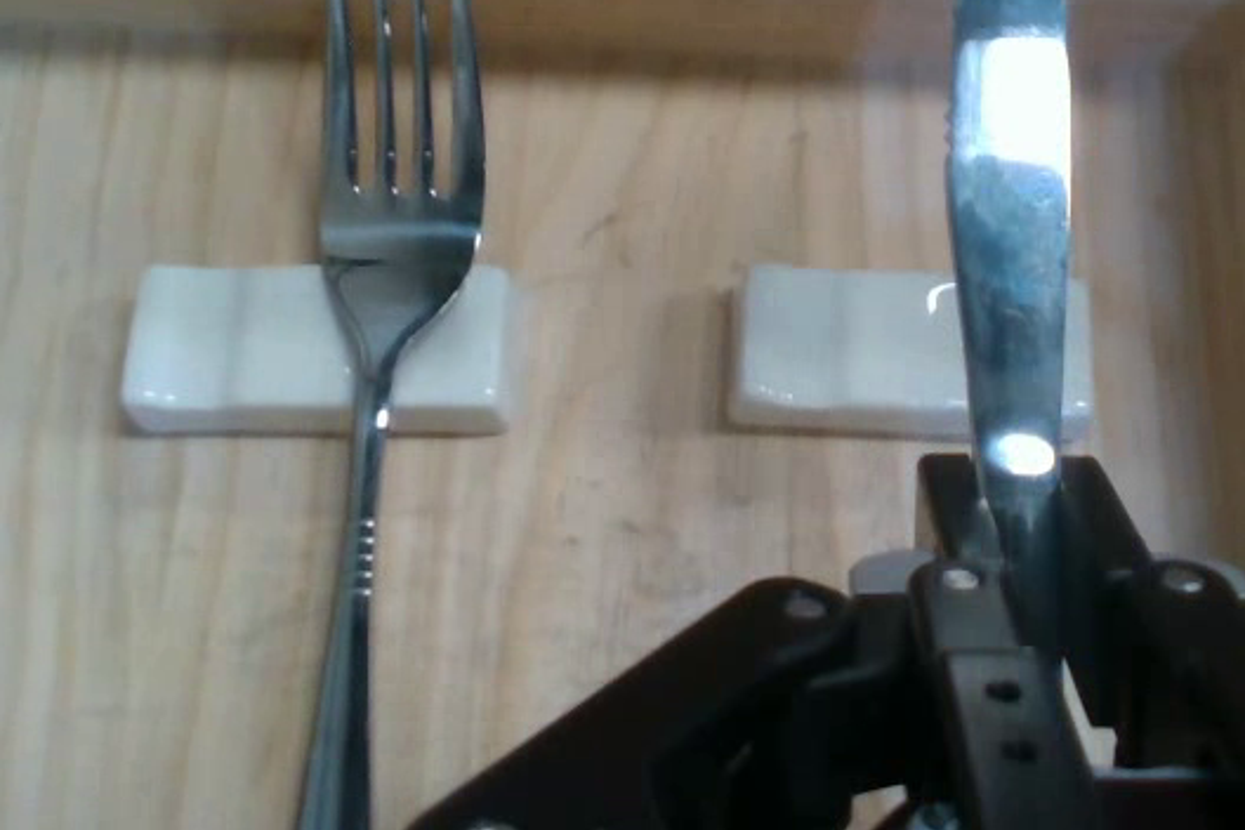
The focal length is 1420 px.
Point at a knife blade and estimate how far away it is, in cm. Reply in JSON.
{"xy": [1008, 119], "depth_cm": 17.3}
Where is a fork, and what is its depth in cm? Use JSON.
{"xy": [394, 248], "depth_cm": 29.0}
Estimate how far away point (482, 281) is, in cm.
29.6
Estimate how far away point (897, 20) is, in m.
0.323
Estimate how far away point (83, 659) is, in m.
0.281
